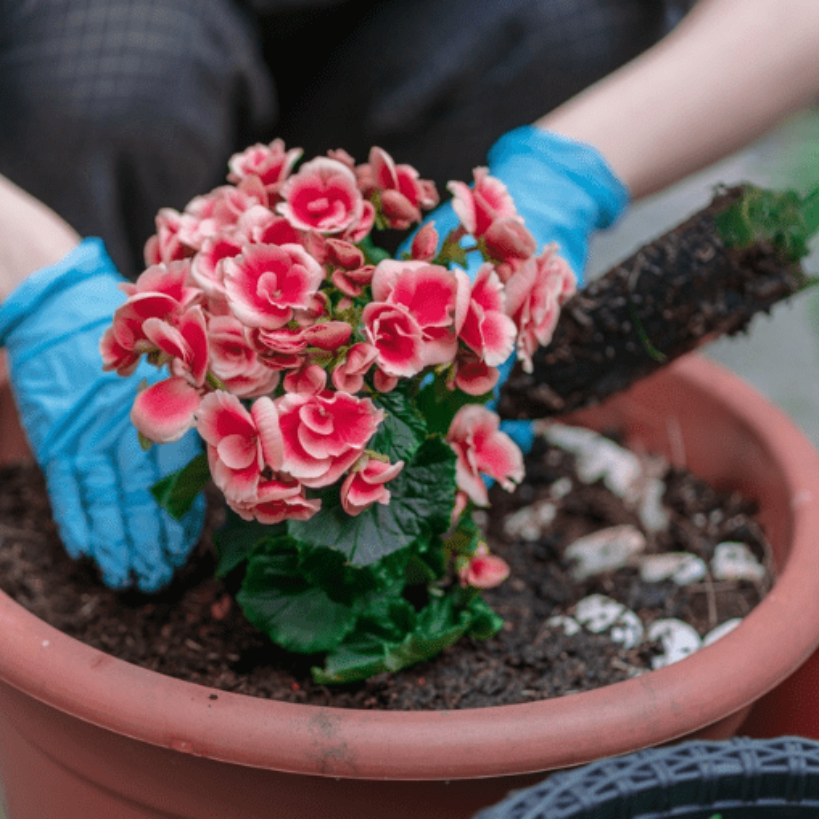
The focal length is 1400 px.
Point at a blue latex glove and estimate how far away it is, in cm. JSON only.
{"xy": [90, 422], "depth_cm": 74.2}
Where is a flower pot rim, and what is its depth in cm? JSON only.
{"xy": [340, 726], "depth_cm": 59.6}
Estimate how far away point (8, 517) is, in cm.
81.1
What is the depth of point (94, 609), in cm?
74.2
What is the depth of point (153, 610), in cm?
73.9
